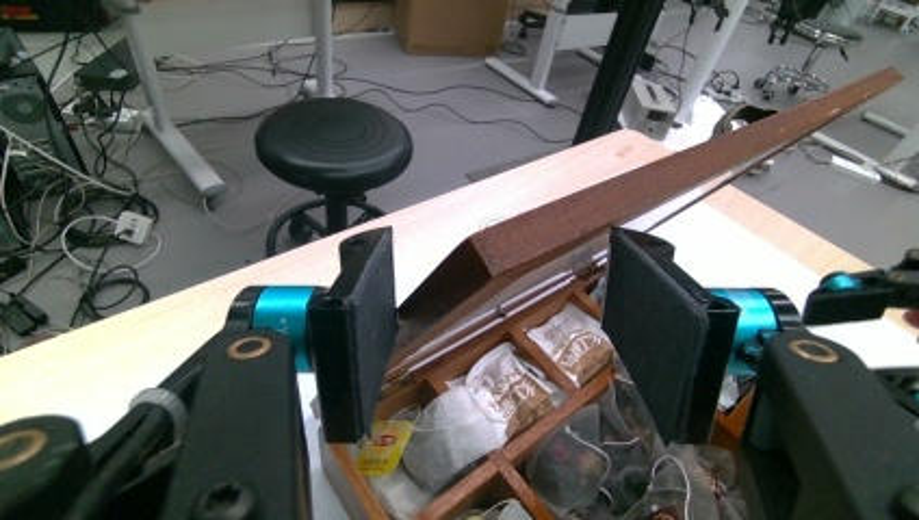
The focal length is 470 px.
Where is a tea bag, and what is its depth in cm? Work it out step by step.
Location: (573, 339)
Opposite edges: (553, 319), (602, 368)
Apparent size = sqrt((602 - 553)**2 + (368 - 319)**2) = 69 px
True size ~ 4.3 cm
Distance from the camera = focal length * true size / apparent size = 470 * 4.3 / 69 = 29.3 cm
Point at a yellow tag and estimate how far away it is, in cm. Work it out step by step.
Location: (380, 451)
Opposite edges: (370, 475), (397, 421)
Apparent size = sqrt((397 - 370)**2 + (475 - 421)**2) = 60 px
True size ~ 2.9 cm
Distance from the camera = focal length * true size / apparent size = 470 * 2.9 / 60 = 22.7 cm
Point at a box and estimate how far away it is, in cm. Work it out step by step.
Location: (445, 27)
Opposite edges: (395, 28), (501, 28)
Apparent size = 501 - 395 = 106 px
True size ~ 53.0 cm
Distance from the camera = focal length * true size / apparent size = 470 * 53.0 / 106 = 235.0 cm
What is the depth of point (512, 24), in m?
2.748
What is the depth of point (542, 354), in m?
0.285
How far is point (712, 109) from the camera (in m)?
2.146
